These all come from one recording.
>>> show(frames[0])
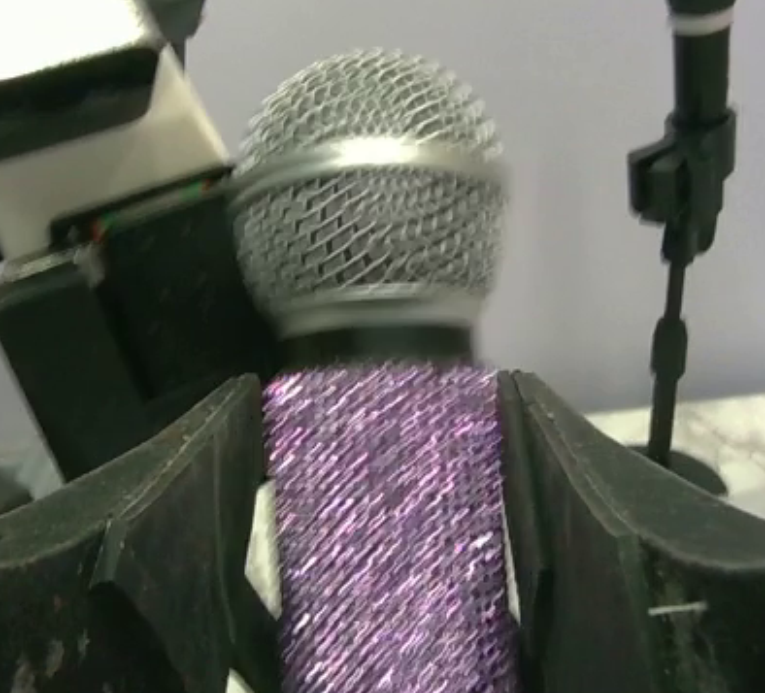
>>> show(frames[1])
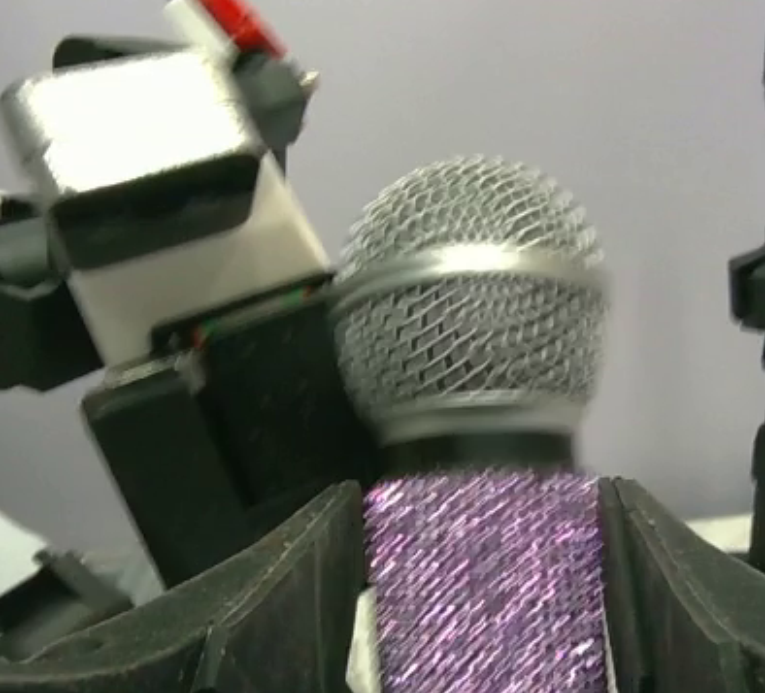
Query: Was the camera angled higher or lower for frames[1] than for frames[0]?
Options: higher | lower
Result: higher
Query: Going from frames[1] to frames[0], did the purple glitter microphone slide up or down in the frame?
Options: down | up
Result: up
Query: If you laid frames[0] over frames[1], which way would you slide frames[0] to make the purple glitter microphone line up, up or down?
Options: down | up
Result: down
